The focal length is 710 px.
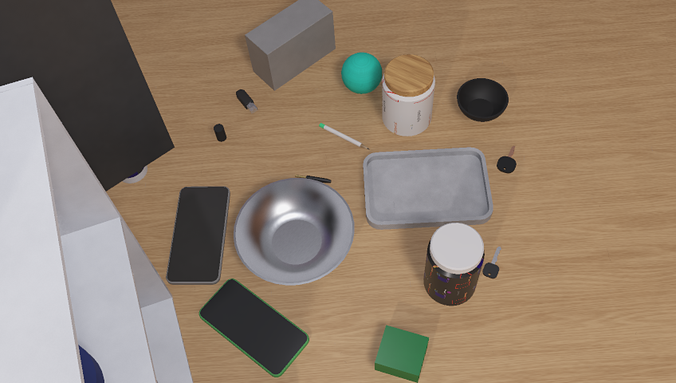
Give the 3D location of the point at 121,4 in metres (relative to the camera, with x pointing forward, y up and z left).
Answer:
(1.303, 0.345, 0.399)

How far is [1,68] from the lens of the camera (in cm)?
75.7

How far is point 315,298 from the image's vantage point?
98.2 cm

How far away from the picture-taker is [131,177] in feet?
3.555

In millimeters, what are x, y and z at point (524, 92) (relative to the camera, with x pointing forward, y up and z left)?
(1150, 162, -303)

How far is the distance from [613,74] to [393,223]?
462 millimetres

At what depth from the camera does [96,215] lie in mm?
772

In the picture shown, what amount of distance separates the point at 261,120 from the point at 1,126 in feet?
1.967

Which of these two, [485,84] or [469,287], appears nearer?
[469,287]

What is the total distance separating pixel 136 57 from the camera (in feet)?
4.046

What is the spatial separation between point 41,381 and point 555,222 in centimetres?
76.4

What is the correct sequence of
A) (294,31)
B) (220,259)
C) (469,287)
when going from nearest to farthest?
(469,287) → (220,259) → (294,31)

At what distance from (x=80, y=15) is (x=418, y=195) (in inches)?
20.87

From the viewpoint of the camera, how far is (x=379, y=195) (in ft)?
3.476

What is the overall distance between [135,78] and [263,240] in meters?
0.292

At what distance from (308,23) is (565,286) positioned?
561 mm

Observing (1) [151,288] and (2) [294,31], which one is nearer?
(1) [151,288]

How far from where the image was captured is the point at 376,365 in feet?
2.978

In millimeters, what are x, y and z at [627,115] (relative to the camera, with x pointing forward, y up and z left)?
(1115, 120, -458)

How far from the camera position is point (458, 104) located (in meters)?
1.105

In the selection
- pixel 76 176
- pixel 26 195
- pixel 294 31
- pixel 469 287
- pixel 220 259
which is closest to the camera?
pixel 26 195

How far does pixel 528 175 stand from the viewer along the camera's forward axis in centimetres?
106.8

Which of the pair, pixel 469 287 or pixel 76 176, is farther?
pixel 469 287
